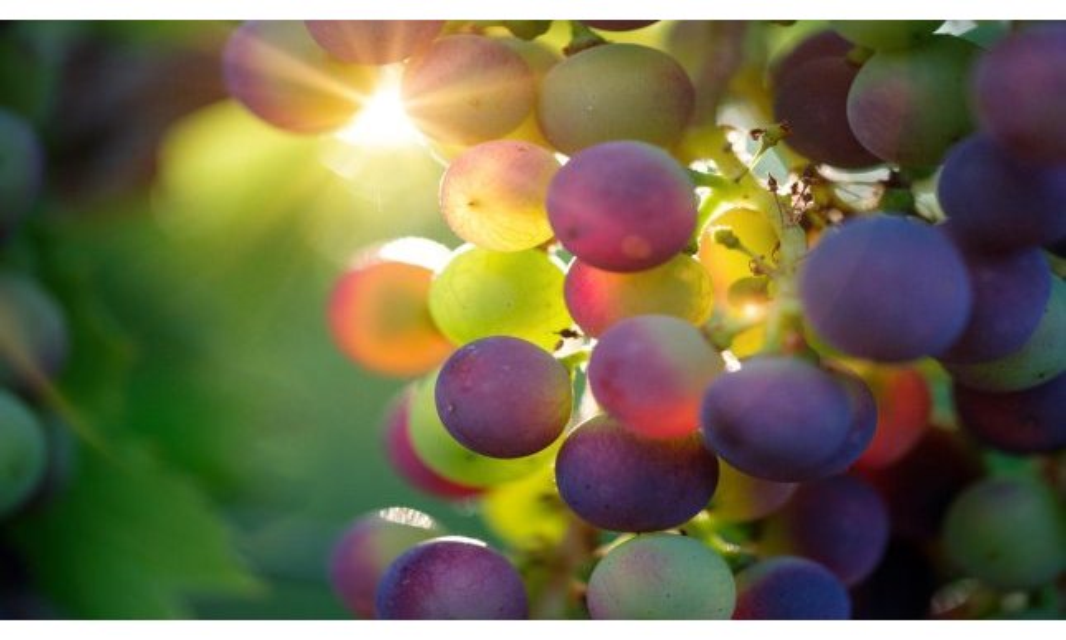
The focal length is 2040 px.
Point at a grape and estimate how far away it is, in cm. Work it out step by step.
Position in the image: (886, 290)
Edge pixels: (800, 277), (970, 301)
Size in pixels = sqrt((970 - 800)^2 + (301 - 277)^2) = 172 px
True size ≈ 1.6 cm
Distance = focal length * true size / size in pixels = 2040 * 1.6 / 172 = 19.0 cm
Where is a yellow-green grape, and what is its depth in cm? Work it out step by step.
Position in the image: (458, 453)
Edge pixels: (410, 417), (516, 478)
Size in pixels = sqrt((516 - 410)^2 + (478 - 417)^2) = 122 px
True size ≈ 1.4 cm
Distance = focal length * true size / size in pixels = 2040 * 1.4 / 122 = 23.4 cm
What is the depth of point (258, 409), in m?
0.32
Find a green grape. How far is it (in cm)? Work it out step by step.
Position in the image: (661, 581)
Edge pixels: (589, 582), (732, 581)
Size in pixels = sqrt((732 - 589)^2 + (582 - 581)^2) = 143 px
True size ≈ 1.5 cm
Distance = focal length * true size / size in pixels = 2040 * 1.5 / 143 = 21.4 cm
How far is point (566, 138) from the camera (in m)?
0.22
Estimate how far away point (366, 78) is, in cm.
23.6
